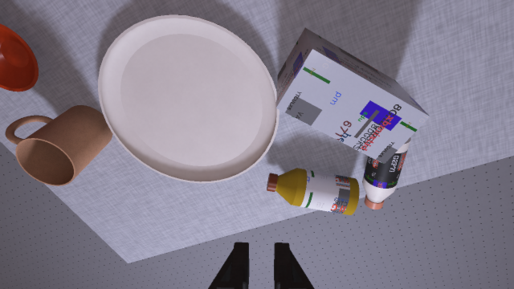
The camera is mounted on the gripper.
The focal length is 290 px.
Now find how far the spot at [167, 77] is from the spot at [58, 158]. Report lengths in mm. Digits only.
221

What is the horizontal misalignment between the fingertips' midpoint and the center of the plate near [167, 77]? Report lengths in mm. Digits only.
152

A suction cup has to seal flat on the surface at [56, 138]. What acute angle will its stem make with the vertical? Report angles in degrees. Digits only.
90

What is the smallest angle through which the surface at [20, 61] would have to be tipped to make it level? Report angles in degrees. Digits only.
0

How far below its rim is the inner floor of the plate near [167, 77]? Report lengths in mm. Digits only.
16

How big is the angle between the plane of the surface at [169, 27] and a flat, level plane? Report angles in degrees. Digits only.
20

